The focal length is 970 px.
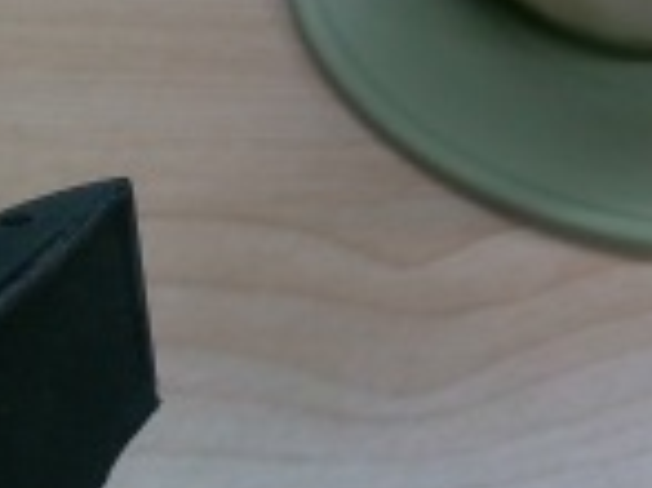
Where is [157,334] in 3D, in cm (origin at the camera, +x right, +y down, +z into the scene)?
(-2.5, 1.4, 16.2)

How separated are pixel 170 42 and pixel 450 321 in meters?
0.083

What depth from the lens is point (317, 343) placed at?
6.38 inches

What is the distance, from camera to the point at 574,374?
159 millimetres

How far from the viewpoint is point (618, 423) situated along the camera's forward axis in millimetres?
154

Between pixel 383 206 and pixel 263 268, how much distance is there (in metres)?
0.025

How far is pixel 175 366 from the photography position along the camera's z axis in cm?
15.9

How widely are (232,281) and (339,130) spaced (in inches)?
1.52

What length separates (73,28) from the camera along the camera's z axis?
20.1cm

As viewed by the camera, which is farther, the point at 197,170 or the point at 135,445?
the point at 197,170

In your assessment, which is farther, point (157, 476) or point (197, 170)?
point (197, 170)

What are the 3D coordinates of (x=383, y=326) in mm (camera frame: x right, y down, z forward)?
(10, 14, 164)

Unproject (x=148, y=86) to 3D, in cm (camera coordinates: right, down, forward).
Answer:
(-3.3, -3.0, 19.3)

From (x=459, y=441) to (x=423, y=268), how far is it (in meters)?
0.032

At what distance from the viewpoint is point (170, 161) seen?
0.183 metres

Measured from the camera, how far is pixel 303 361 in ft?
0.526

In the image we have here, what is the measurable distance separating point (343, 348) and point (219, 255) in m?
0.027

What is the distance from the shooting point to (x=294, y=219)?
17.6cm

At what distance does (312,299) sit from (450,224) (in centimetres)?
2.9

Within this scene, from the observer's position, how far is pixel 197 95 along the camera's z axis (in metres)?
0.193
